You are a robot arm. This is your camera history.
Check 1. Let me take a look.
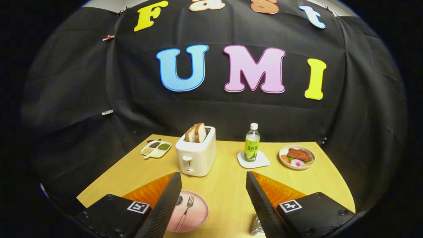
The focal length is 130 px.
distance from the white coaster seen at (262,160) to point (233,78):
532 millimetres.
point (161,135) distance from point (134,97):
399 millimetres.
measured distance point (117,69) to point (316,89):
1465 millimetres.
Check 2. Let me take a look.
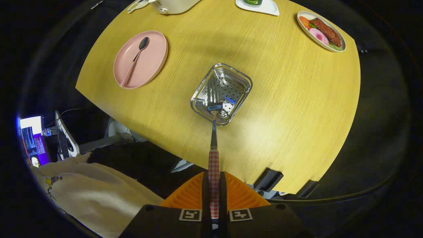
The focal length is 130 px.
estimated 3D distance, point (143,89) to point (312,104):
458 millimetres.
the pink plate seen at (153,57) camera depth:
321 millimetres.
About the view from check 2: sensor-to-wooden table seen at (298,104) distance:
278 millimetres.
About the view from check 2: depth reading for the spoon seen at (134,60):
326 millimetres.
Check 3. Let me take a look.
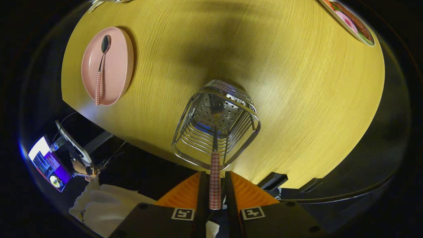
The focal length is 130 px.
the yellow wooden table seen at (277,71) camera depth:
180 millimetres.
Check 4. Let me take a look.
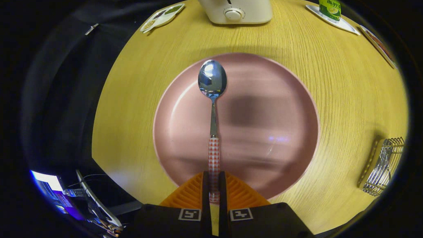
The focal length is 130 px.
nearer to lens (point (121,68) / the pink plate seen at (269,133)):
The pink plate seen at (269,133).
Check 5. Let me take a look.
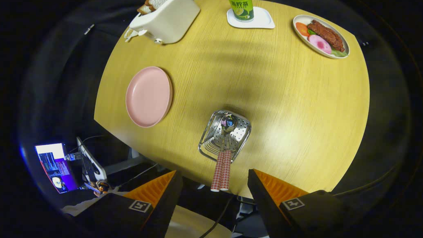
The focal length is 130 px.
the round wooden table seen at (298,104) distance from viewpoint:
271 millimetres.
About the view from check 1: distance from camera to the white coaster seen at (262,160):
580 millimetres.
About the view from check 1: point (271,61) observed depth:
650 millimetres.
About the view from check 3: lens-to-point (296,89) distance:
186 millimetres.
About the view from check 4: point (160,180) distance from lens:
197 millimetres.
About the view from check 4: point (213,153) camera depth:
148 millimetres.
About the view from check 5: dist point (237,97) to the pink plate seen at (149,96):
283 millimetres.
